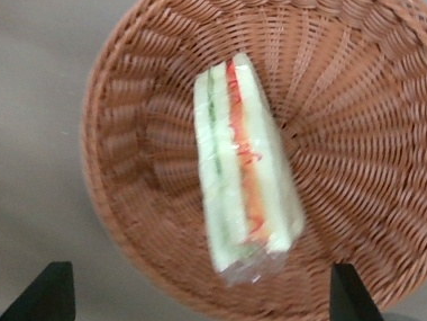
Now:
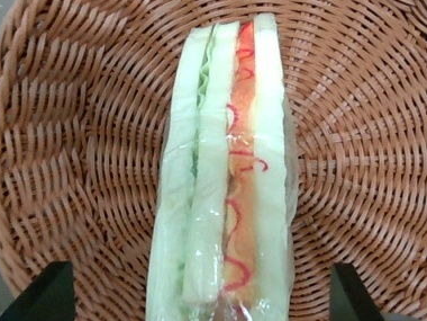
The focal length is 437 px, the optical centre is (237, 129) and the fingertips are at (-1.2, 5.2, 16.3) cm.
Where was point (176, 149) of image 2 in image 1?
[206, 161]
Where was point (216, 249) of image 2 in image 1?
[240, 214]
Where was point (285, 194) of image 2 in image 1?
[275, 171]
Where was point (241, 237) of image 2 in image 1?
[253, 203]
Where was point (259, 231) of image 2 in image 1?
[262, 197]
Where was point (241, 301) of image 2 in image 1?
[260, 238]
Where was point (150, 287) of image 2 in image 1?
[209, 241]
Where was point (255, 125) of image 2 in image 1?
[248, 133]
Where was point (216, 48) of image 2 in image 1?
[214, 86]
